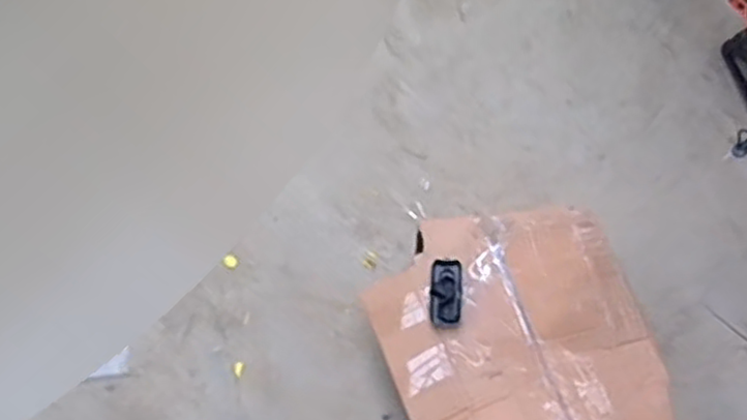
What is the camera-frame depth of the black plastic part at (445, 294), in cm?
117.9
